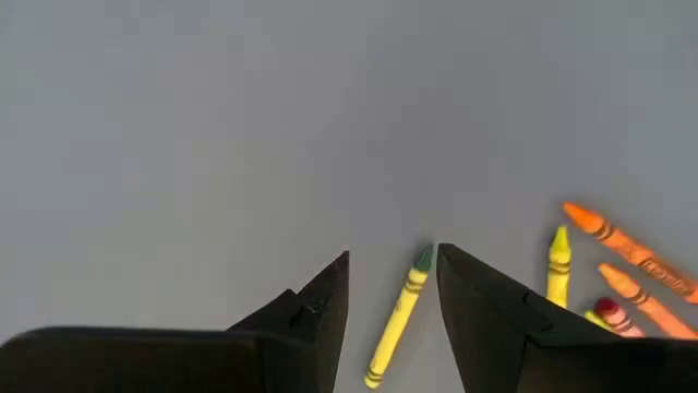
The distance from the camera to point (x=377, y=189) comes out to 164 millimetres.
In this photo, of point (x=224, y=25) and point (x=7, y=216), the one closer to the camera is point (x=224, y=25).
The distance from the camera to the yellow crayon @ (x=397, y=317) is 182 millimetres.
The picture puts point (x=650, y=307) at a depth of 163 millimetres.
